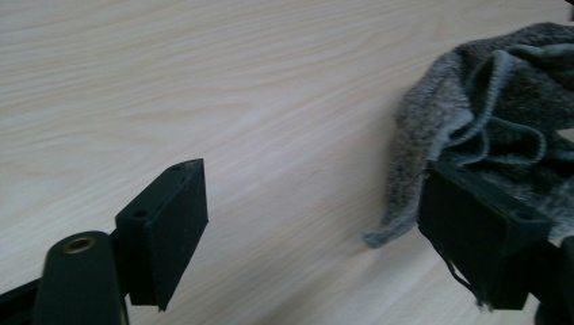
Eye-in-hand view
Question: checking depth order, the spot at x=524, y=15 or the spot at x=176, y=53 nearer the camera?
A: the spot at x=524, y=15 B: the spot at x=176, y=53
Answer: B

Question: Which is more close to camera, the spot at x=218, y=38 or the spot at x=293, y=140?
A: the spot at x=293, y=140 B: the spot at x=218, y=38
Answer: A

Question: Between the spot at x=252, y=45 and the spot at x=488, y=266, how far is it?
A: 201 mm B: 635 mm C: 295 mm D: 433 mm
Answer: A

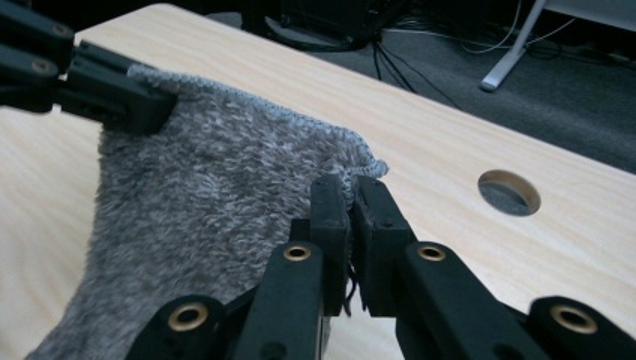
Question: checking depth order, the spot at x=395, y=288 or the spot at x=482, y=326 nearer the camera?
A: the spot at x=395, y=288 B: the spot at x=482, y=326
Answer: B

Question: Which is more close to camera, the spot at x=338, y=75 or the spot at x=347, y=30?
A: the spot at x=338, y=75 B: the spot at x=347, y=30
Answer: A

Question: Between the spot at x=395, y=288 and the spot at x=57, y=122, how far is it?
A: 671 mm B: 376 mm
Answer: B

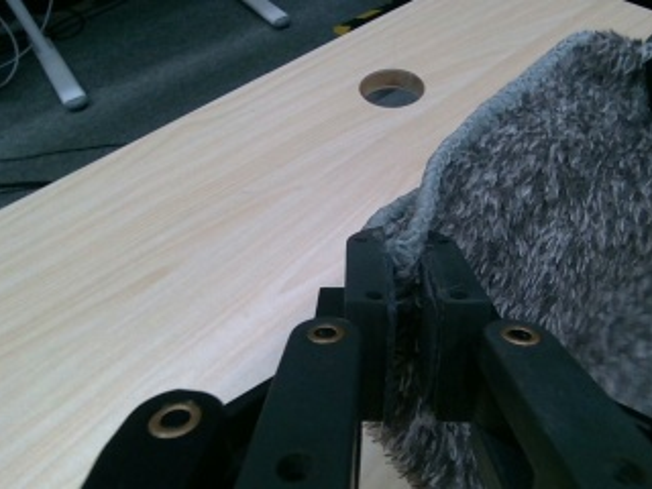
Question: checking depth order, the spot at x=90, y=51 or the spot at x=143, y=261 nearer the camera?
A: the spot at x=90, y=51 B: the spot at x=143, y=261
Answer: B

Question: Which is more close to camera, the spot at x=306, y=369 or the spot at x=90, y=98?
A: the spot at x=90, y=98 B: the spot at x=306, y=369
Answer: B

Question: Between the spot at x=90, y=98 and the spot at x=143, y=261, how far is it?
A: 852 mm B: 2532 mm C: 494 mm D: 1469 mm
Answer: D

